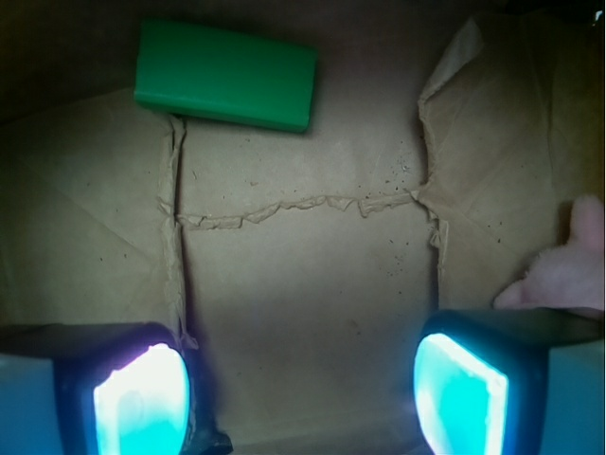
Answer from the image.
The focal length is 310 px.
(1) How wide is the green block at (x=226, y=75) where the fingers would close on it? Report lengths in meters.
Solution: about 0.034 m
(2) What's the distance from my viewpoint to the green block at (x=226, y=75)? Report lengths in meters.
Solution: about 0.116 m
(3) What depth would a depth sensor at the camera report for the pink bunny at (x=566, y=275)? Report lengths in meters.
Solution: about 0.105 m
(4) Determine the length of the green block at (x=226, y=75). Report lengths in meters.
Solution: about 0.067 m
